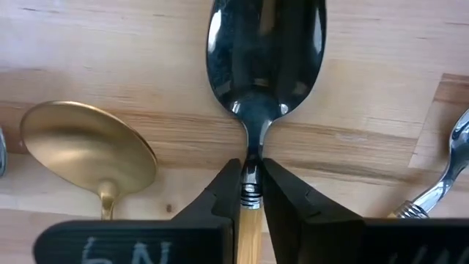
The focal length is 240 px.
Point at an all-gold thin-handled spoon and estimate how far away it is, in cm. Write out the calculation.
Location: (90, 158)
Opposite edges: (40, 104), (137, 190)
Size in pixels = sqrt((137 - 40)^2 + (190 - 104)^2) = 130 px
Physical size: about 4.9 cm
Distance from the camera = focal length * physical size / size in pixels = 240 * 4.9 / 130 = 9.0 cm
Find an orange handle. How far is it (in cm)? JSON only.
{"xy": [249, 238], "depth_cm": 11.4}
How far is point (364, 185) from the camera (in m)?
0.111
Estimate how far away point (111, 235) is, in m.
0.033
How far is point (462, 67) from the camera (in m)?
0.095
